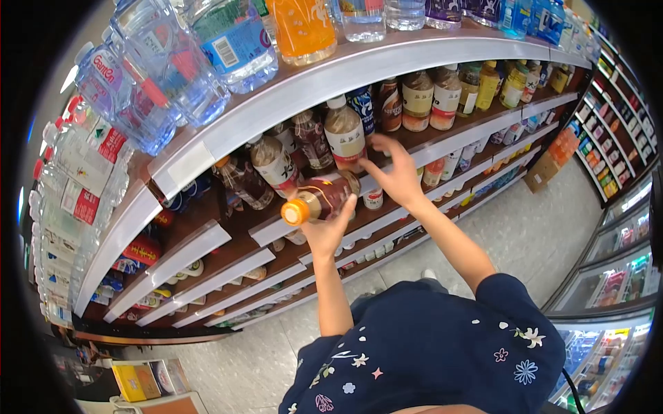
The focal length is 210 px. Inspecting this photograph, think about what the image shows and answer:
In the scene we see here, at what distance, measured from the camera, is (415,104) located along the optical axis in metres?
0.384

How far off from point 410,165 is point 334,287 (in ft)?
0.804

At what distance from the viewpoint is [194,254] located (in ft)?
1.151

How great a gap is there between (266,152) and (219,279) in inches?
18.33

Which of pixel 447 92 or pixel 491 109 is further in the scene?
pixel 491 109

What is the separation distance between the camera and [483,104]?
0.429 m

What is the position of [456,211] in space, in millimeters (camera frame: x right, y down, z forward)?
(785, -68, 1325)

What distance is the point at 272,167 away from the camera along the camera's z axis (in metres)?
0.342

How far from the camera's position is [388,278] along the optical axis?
1502 mm

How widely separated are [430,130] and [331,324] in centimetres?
50.2

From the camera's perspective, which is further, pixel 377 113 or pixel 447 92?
pixel 377 113

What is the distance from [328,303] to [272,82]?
35.7 centimetres

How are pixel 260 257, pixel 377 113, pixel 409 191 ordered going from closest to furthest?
pixel 409 191
pixel 377 113
pixel 260 257

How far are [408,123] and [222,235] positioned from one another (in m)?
0.468

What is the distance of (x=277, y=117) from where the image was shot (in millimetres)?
198

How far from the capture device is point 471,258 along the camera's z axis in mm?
338

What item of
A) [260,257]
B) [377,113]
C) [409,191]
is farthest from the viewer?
[260,257]

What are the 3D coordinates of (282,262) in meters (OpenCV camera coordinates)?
(-0.253, 0.172, 0.845)

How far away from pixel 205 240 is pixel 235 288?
55.6 centimetres

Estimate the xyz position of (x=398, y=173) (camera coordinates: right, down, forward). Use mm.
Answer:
(90, -78, 334)

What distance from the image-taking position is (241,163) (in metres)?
0.329

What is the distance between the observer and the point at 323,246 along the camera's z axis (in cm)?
32.6

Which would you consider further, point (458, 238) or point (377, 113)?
point (377, 113)
